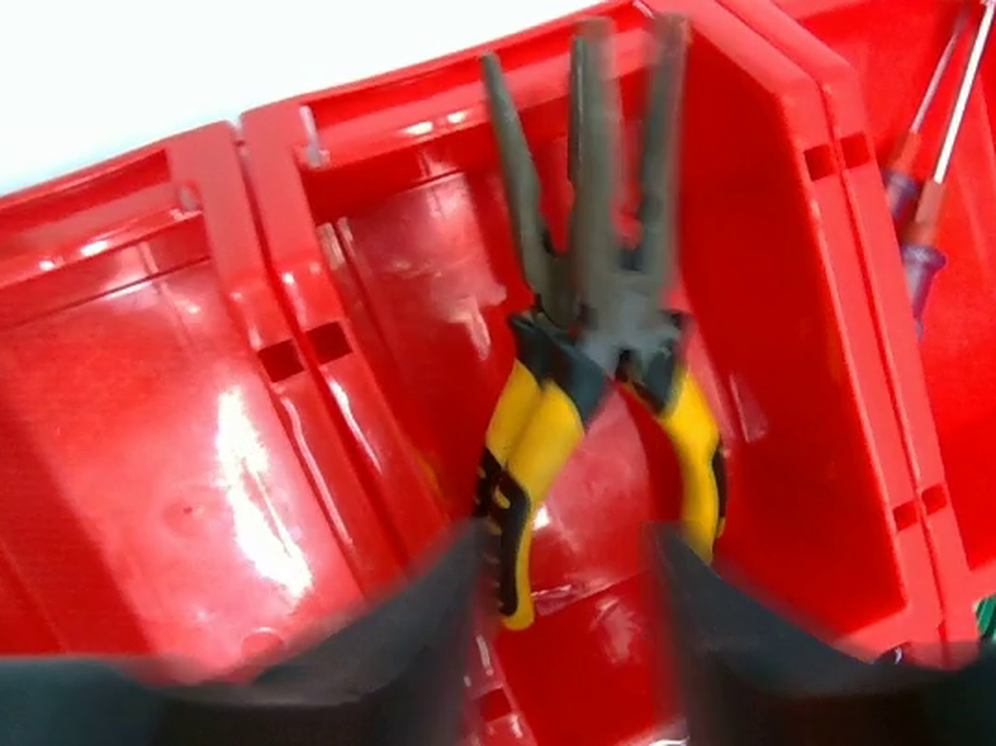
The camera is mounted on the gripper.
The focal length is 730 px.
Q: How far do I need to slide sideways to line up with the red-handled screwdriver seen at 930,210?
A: Just about 12.0 cm to the right.
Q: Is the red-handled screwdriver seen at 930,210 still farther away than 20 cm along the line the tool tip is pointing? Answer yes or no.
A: no
